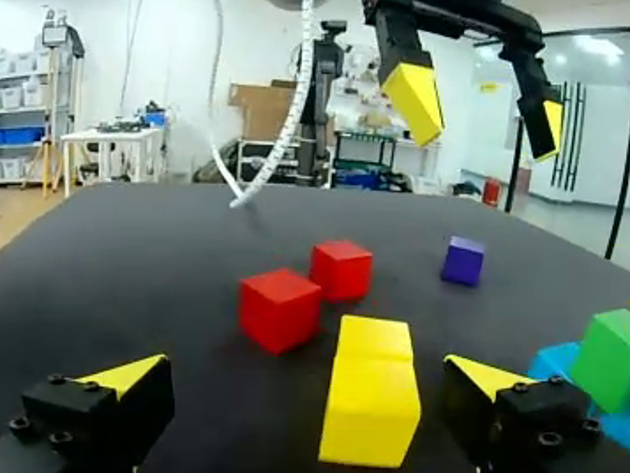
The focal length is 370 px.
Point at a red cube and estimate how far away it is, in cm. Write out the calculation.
Pixel: (279, 306)
Edge pixels: (280, 270), (280, 352)
Span in pixels = 352 - 270 = 82 px
True span: about 4.2 cm
Depth = focal length * true span / span in pixels = 370 * 4.2 / 82 = 19.0 cm
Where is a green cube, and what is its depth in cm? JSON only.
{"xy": [613, 371], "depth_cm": 9.8}
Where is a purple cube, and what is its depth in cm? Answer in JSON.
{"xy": [463, 253], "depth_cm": 28.2}
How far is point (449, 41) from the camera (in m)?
4.337
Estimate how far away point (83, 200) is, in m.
0.394
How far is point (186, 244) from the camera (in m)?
0.304
